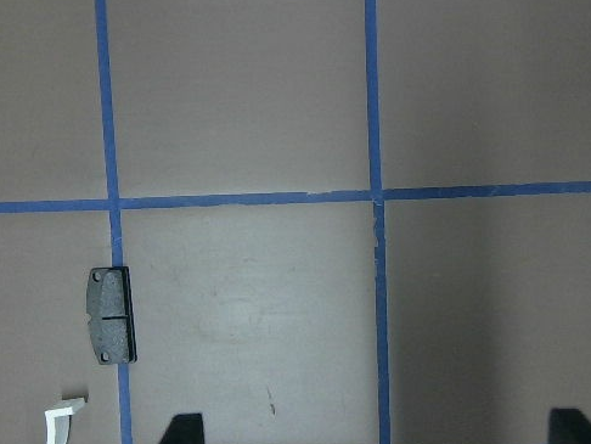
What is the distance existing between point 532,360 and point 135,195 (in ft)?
1.283

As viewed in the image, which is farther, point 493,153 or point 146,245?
point 146,245

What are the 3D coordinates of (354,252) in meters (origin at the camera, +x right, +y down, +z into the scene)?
(0.054, 0.028, 0.509)

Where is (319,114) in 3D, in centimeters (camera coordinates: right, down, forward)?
(2.1, -9.6, 50.4)

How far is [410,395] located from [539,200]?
212mm

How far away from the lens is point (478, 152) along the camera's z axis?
0.493m

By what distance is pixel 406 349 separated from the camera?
511 mm

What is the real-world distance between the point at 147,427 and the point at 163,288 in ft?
0.435

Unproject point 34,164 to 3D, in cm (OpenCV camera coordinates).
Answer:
(-23.8, -5.2, 53.1)

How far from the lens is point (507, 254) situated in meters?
0.497

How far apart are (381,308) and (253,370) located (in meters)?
0.131

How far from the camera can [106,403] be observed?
0.540m

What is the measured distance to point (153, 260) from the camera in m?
0.527

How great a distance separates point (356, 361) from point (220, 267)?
0.152m

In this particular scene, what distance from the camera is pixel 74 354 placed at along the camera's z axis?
53.9 cm

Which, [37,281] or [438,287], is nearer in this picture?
[438,287]

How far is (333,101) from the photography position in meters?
0.502

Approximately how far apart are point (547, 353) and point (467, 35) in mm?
294

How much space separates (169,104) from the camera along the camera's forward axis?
515mm

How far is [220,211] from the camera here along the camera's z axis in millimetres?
518
